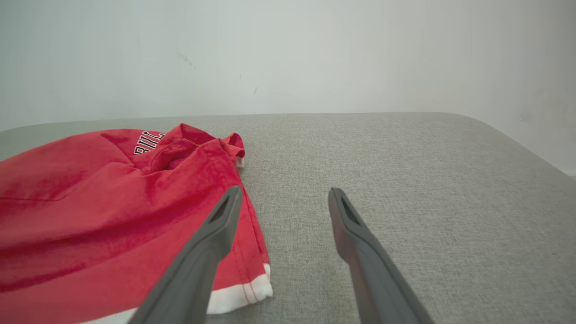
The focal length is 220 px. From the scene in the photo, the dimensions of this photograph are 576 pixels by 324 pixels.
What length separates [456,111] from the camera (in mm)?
557

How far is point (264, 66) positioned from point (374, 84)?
0.872ft

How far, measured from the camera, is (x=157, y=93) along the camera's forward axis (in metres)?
0.570

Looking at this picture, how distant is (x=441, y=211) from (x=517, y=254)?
57 mm

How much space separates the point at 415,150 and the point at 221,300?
260 millimetres

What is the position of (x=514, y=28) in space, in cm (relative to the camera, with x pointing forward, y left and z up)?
(44.7, -49.5, 28.5)

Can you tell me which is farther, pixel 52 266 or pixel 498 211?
pixel 498 211

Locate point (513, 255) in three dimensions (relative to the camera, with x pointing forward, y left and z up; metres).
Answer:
(0.156, -0.169, -0.071)

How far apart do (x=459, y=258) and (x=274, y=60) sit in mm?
492

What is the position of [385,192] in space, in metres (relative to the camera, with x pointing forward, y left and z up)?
(0.209, -0.095, -0.031)

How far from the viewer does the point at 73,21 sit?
1.584 feet

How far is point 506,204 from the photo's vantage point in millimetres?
196

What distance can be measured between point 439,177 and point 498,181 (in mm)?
63

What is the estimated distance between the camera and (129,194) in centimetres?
16.9

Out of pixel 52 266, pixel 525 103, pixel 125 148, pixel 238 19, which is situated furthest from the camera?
pixel 525 103

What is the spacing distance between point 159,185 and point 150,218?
25 millimetres

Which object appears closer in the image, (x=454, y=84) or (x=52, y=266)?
(x=52, y=266)

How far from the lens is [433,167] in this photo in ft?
0.791

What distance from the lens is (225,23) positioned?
18.69 inches

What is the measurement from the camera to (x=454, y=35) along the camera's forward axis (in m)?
0.464

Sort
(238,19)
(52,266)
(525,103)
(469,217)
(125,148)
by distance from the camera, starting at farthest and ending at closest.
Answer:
(525,103), (238,19), (125,148), (469,217), (52,266)

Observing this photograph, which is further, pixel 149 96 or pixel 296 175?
pixel 149 96

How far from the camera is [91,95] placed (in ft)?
1.915
